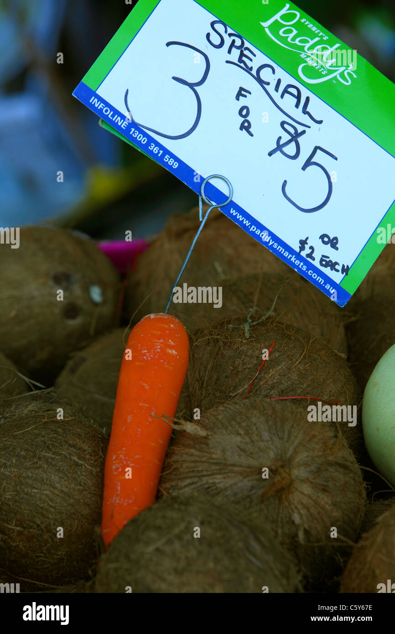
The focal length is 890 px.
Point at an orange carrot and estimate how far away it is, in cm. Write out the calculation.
Location: (137, 419)
Edge pixels: (107, 545), (166, 315)
Size in the image = sqrt((166 - 107)^2 + (545 - 315)^2) = 237 px
Physical size ≈ 14.3 cm
Depth = focal length * physical size / size in the image = 890 * 14.3 / 237 = 53.7 cm
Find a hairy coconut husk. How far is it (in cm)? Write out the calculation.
Location: (289, 479)
Edge pixels: (186, 426), (357, 525)
Size in the image = sqrt((357 - 186)^2 + (525 - 426)^2) = 198 px
Physical size ≈ 10.9 cm
Depth = focal length * physical size / size in the image = 890 * 10.9 / 198 = 49.0 cm
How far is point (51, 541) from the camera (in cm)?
50.9
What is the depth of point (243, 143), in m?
0.585
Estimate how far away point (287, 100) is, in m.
0.590
